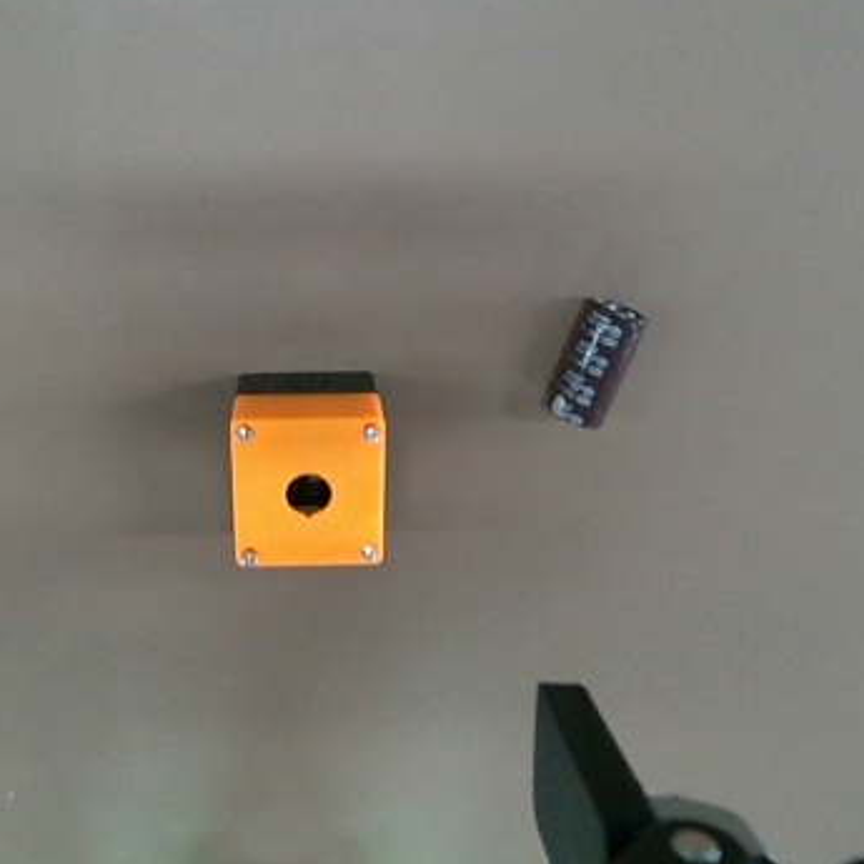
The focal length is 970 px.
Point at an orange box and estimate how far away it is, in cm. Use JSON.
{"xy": [304, 426], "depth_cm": 45.0}
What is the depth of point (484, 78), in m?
0.459
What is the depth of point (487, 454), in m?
0.526
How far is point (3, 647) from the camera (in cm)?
56.0
